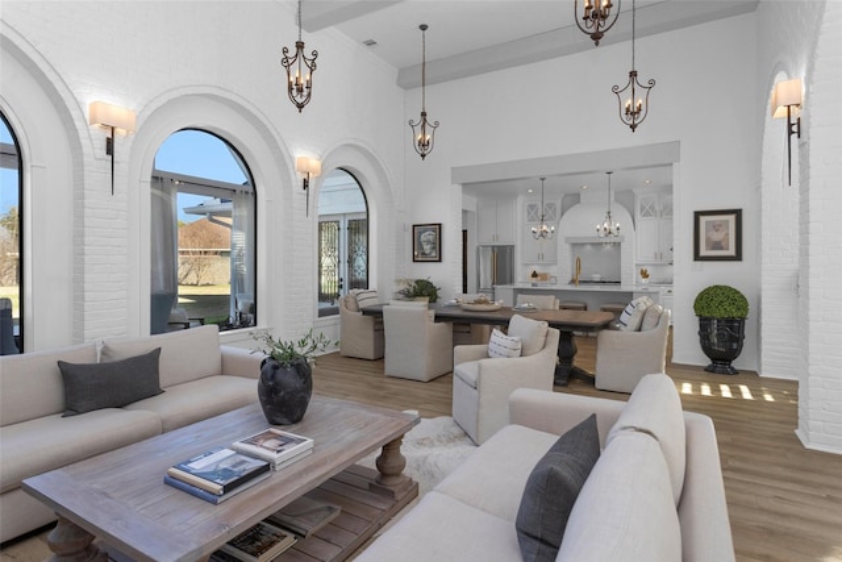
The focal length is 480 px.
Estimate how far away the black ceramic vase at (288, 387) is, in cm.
234.0
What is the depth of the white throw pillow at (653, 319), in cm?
458.6
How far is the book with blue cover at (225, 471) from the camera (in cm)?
178.8
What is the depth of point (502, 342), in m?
3.504
